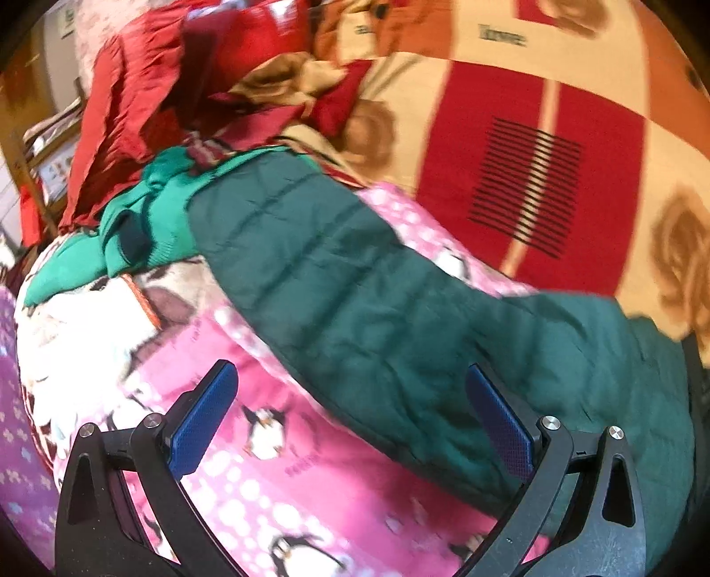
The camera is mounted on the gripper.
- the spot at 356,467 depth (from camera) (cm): 16.3
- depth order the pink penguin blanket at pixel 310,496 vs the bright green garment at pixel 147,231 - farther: bright green garment
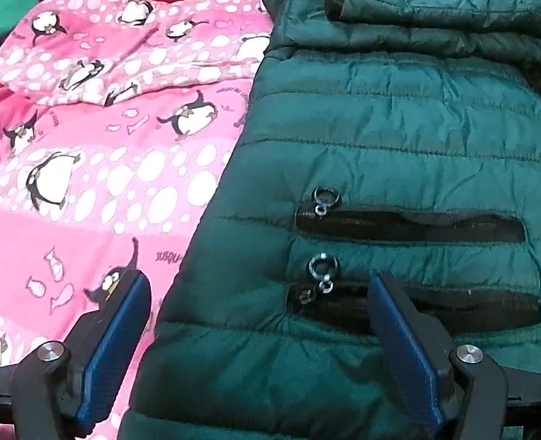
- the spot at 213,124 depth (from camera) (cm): 24.2
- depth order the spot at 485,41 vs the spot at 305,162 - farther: spot at 485,41
